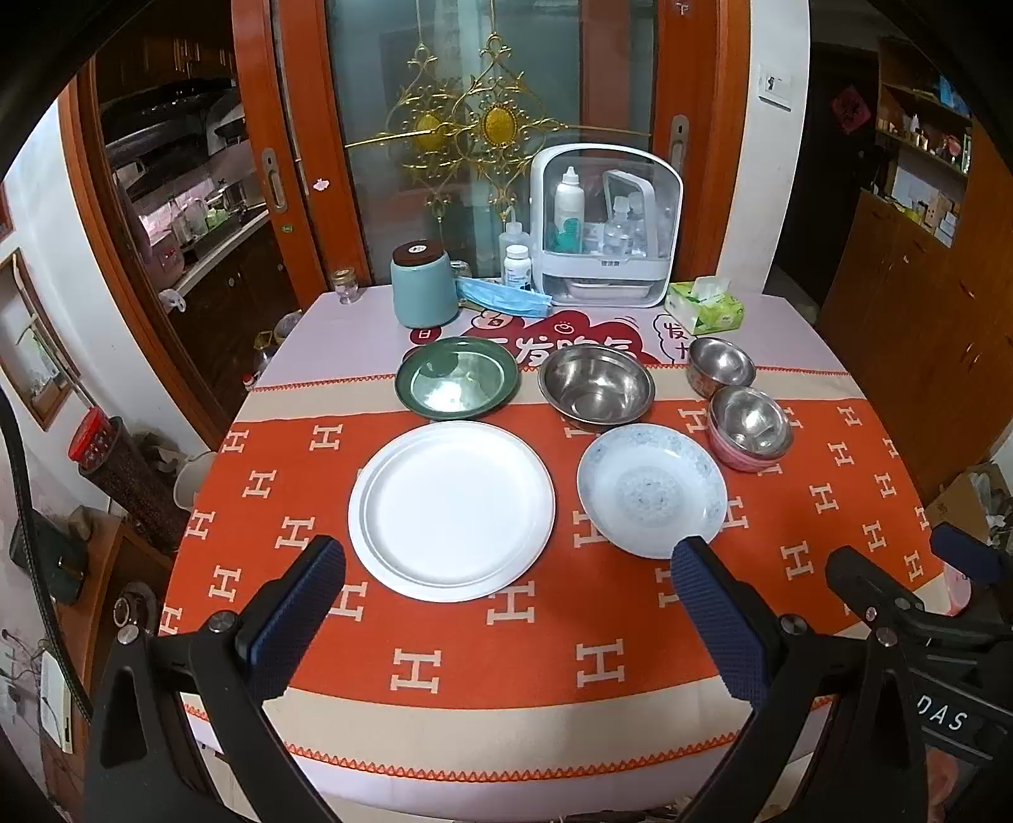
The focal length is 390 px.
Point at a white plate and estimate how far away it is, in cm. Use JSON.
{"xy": [451, 509], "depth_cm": 42.3}
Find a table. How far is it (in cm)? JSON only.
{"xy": [506, 639], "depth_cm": 33.0}
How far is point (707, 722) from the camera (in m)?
0.25
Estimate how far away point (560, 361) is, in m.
0.52
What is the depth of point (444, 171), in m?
0.65
